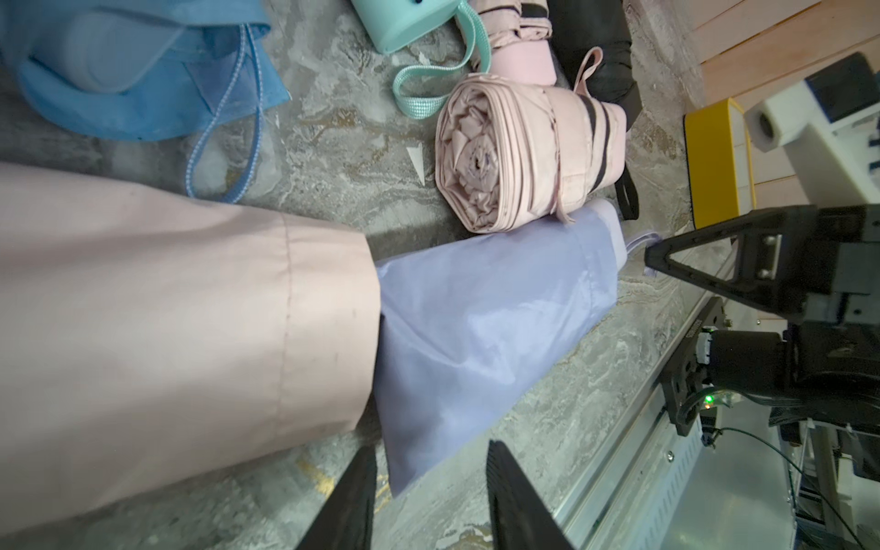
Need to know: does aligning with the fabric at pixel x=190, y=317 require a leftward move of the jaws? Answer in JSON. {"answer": true}
